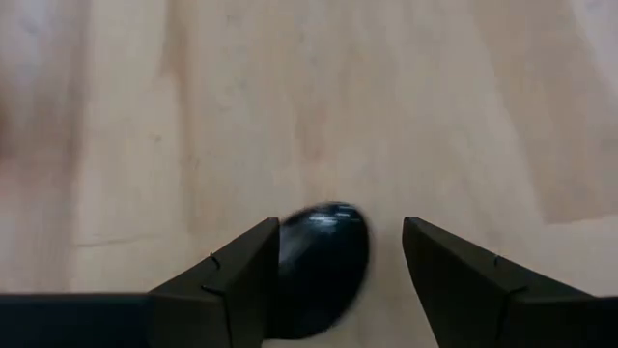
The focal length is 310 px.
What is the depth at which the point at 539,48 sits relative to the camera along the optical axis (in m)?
0.15

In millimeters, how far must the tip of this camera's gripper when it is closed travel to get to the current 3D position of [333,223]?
4

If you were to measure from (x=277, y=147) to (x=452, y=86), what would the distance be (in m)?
0.08

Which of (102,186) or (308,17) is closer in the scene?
(102,186)

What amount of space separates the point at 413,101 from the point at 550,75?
0.07 m

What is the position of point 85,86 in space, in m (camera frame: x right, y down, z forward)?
(-0.104, -0.041, 0.143)

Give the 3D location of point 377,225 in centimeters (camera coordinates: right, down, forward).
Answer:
(2.7, 2.0, 12.4)

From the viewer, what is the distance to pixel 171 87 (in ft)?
0.47

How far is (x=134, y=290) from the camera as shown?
118mm

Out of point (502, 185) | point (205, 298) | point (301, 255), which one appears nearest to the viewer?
point (205, 298)

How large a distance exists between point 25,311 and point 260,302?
5.3cm

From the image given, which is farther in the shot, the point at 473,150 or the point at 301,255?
the point at 473,150

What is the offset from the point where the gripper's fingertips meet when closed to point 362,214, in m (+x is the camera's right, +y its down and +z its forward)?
(0.010, -0.003, 0.011)

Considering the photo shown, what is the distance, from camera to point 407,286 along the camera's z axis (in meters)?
0.12

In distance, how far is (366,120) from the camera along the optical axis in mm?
137

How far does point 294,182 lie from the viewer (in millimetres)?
130

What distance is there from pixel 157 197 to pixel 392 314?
4.08 inches

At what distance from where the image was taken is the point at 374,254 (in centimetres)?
12.1

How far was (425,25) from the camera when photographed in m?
0.15

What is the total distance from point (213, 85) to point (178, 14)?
0.05 m

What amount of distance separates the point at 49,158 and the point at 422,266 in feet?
0.51

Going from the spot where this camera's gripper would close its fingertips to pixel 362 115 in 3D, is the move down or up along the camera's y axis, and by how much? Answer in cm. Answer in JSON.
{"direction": "up", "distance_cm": 4.5}

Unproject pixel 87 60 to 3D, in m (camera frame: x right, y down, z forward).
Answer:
(-0.107, -0.055, 0.147)

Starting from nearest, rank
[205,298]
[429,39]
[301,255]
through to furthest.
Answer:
1. [205,298]
2. [301,255]
3. [429,39]

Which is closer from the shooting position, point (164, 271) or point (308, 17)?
point (164, 271)

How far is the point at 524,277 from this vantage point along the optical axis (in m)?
0.06

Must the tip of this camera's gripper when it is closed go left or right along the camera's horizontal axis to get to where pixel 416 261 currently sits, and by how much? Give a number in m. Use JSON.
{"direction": "right", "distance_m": 0.022}
